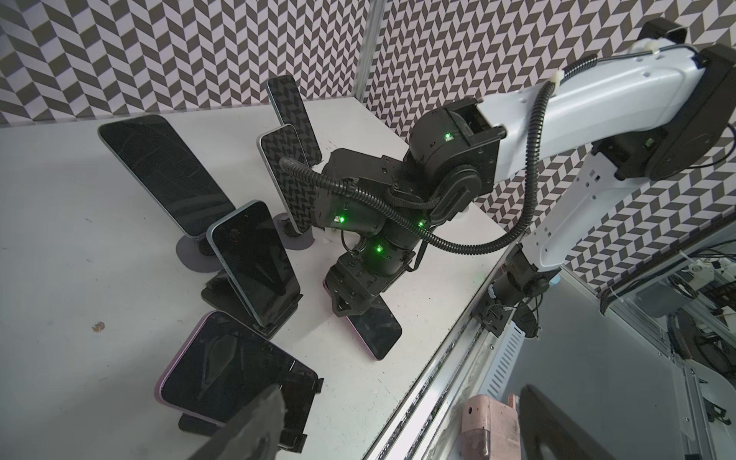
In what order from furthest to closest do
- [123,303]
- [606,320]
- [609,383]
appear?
1. [606,320]
2. [609,383]
3. [123,303]

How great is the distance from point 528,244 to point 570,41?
44.8 cm

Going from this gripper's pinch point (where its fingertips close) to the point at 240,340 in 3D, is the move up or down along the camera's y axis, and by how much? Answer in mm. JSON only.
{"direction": "down", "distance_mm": 26}

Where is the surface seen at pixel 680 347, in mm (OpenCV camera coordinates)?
(784, 243, 708)

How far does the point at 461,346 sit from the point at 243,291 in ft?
1.202

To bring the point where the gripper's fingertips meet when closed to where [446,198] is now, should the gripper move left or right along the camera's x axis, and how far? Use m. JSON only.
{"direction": "right", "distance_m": 0.044}

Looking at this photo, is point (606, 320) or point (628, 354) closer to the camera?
point (628, 354)

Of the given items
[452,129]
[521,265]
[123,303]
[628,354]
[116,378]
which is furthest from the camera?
[628,354]

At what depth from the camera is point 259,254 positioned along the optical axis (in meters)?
0.305

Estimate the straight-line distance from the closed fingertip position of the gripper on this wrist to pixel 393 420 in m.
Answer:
0.320

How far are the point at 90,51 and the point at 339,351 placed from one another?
0.629 metres

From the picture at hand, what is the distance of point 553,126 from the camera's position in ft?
0.724

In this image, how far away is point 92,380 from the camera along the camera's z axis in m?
0.277

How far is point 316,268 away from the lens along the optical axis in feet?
1.499

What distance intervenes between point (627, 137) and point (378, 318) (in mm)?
395

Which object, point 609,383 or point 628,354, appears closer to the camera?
point 609,383

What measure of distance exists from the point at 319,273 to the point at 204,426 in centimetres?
23.6

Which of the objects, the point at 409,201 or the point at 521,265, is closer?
the point at 409,201

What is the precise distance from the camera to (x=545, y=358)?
531mm

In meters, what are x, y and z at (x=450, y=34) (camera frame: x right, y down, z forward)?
(0.146, -0.552, 0.698)

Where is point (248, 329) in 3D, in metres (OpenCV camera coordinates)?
(-0.140, 0.070, 0.243)

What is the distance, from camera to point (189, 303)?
13.85 inches

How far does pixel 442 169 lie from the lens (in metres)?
0.214

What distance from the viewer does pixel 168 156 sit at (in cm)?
33.0

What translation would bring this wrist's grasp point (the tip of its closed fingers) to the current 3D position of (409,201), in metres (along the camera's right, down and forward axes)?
(0.013, -0.093, 0.136)

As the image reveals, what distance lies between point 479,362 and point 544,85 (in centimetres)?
40.5

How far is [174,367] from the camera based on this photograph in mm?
190
